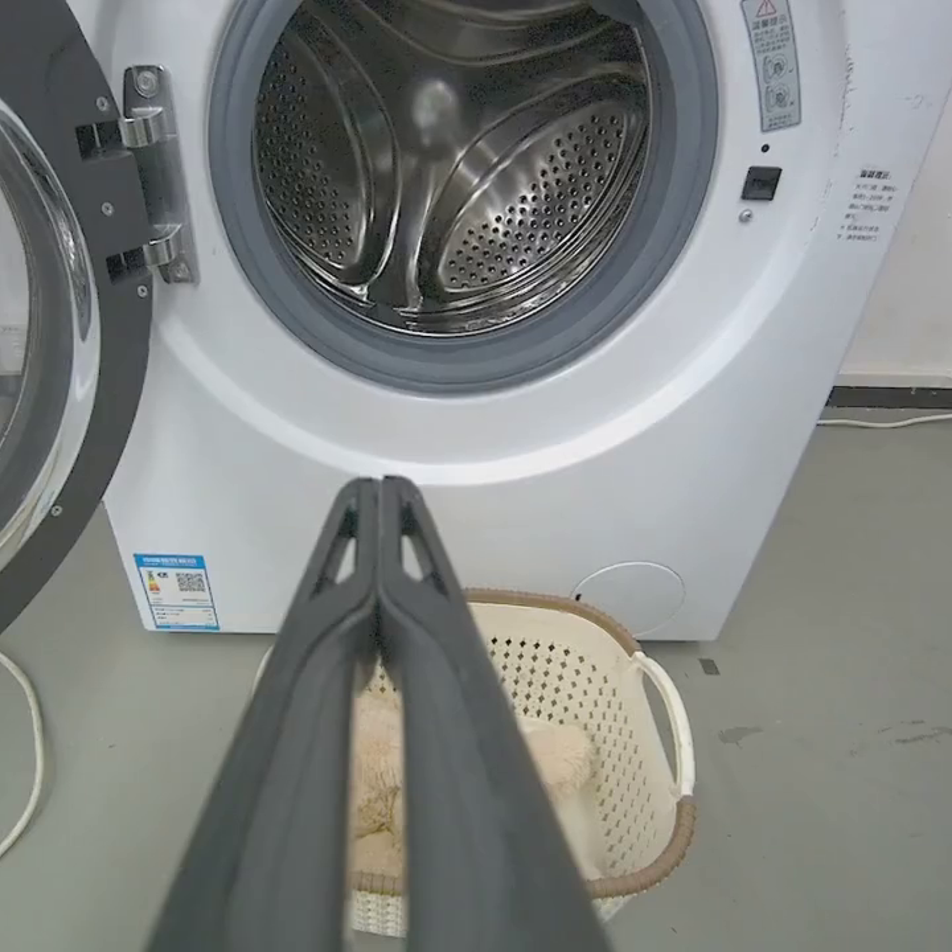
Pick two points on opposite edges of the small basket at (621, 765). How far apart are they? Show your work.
True size ~ 22.7 cm
Edge pixels: (551, 597), (668, 875)
Size in the image = sqrt((668 - 551)**2 + (875 - 597)**2) = 302 px
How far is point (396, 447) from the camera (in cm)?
56.0
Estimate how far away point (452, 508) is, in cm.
57.3
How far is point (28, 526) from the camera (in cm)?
31.7
